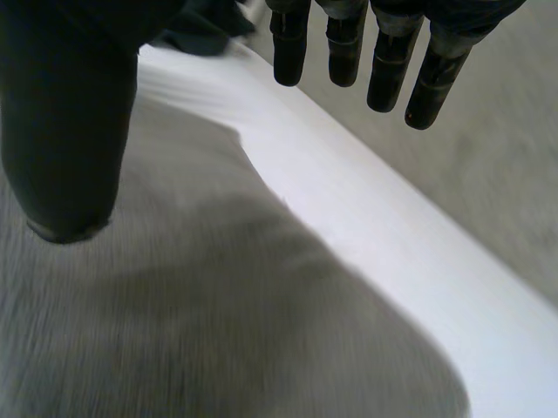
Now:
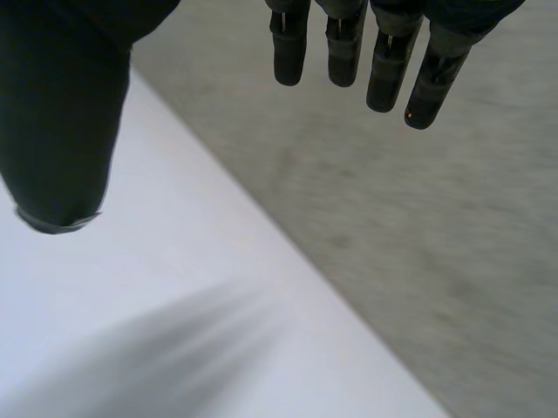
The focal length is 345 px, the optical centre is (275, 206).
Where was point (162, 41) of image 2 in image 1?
[319, 42]
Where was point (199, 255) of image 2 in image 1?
[417, 265]
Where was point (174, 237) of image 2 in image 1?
[390, 244]
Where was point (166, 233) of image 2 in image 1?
[382, 241]
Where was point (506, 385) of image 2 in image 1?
out of view
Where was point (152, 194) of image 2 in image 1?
[353, 198]
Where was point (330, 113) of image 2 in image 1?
[541, 93]
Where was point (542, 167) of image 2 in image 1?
out of view
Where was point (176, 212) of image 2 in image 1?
[379, 216]
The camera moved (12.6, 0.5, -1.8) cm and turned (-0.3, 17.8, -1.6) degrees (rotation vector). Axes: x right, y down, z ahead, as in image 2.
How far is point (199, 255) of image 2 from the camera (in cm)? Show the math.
Match in image 1: (417, 265)
Lens distortion: small
With the camera's turn undone = (417, 265) rotated by (0.3, -17.8, 1.6) degrees = (301, 261)
Disparity in x = 301 - 199 = 102 px
Pixels from centre = 301 - 275 = 26 px
Depth = (focal length * move right - pixels from centre * move ahead) / disparity = (345 * 12.6 - 26 * (-1.8)) / 102 = (4347 - (-46.8)) / 102 = 4393.8 / 102 = 43.1 cm
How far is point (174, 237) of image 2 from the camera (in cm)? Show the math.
Match in image 1: (390, 244)
Lens distortion: small
With the camera's turn undone = (390, 244) rotated by (0.3, -17.8, 1.6) degrees = (278, 242)
Disparity in x = 278 - 174 = 104 px
Pixels from centre = 278 - 275 = 3 px
Depth = (focal length * move right - pixels from centre * move ahead) / disparity = (345 * 12.6 - 3 * (-1.8)) / 104 = (4347 - (-5.4)) / 104 = 4352.4 / 104 = 41.8 cm
